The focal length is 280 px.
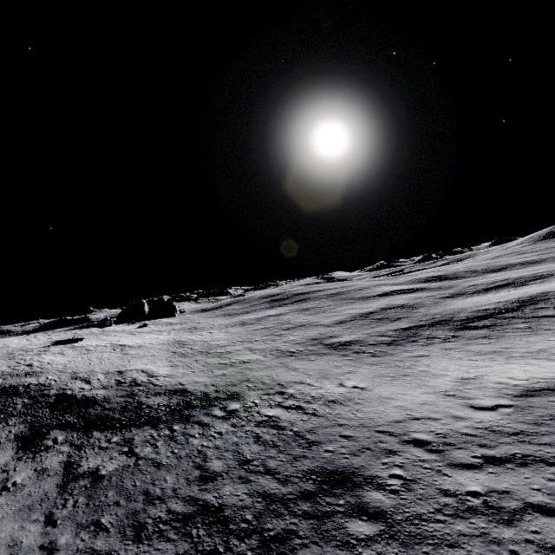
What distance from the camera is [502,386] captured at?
16.7 meters

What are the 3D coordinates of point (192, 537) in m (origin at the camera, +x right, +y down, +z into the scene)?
(-3.31, 10.07, 10.76)

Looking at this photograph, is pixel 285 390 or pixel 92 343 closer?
pixel 285 390

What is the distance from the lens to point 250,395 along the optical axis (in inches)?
889

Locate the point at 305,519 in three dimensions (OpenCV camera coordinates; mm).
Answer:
(1055, 9076, 10391)

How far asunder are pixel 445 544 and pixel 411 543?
962 millimetres

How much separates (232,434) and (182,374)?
14.8 m

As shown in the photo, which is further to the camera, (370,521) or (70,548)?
(70,548)

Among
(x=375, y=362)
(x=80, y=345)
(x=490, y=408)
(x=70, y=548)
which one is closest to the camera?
(x=70, y=548)

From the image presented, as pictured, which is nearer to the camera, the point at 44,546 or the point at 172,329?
the point at 44,546

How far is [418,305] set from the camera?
4650 cm

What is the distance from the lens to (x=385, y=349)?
28.3 meters

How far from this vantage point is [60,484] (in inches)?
604

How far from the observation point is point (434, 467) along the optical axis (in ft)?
37.4

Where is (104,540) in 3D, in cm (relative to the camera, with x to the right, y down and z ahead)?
(-711, 1081, 1140)

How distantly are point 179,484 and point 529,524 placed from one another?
13.9 meters

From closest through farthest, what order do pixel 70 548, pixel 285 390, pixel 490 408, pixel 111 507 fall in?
pixel 70 548
pixel 111 507
pixel 490 408
pixel 285 390

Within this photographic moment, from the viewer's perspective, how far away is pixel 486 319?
99.2 feet

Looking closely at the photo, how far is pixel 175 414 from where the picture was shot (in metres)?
21.2

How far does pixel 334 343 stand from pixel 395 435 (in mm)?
19252

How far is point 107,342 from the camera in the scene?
49250mm

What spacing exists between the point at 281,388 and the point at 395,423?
32.3ft

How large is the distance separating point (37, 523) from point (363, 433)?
16.2 metres
